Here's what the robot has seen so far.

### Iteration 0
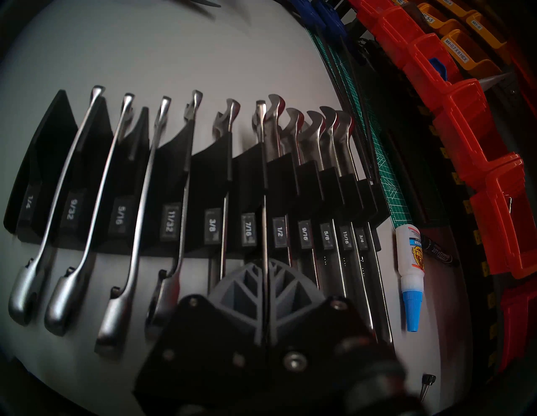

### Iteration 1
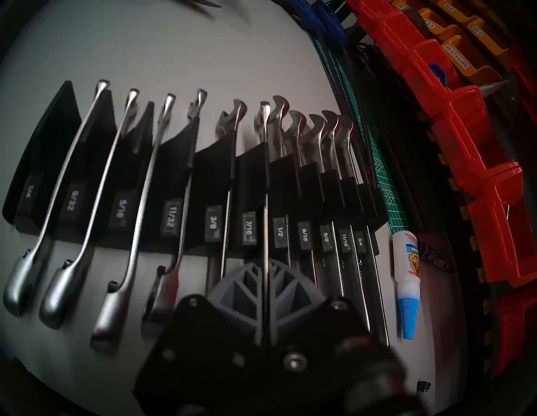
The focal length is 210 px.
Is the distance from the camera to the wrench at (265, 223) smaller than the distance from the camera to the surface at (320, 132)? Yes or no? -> Yes.
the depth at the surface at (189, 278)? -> Depth: 99mm.
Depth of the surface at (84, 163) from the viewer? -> It's roughly 75mm from the lens.
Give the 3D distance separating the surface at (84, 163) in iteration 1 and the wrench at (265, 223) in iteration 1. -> About 89mm, straight-line.
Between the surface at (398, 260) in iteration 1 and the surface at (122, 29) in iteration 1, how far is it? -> roughly 331mm
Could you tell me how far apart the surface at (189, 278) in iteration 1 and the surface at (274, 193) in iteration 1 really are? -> Best guess: 64mm.
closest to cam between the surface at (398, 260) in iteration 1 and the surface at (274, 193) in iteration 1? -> the surface at (274, 193) in iteration 1
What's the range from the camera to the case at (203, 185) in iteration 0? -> 107mm.
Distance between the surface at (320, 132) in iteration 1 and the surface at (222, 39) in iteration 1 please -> Approximately 155mm.
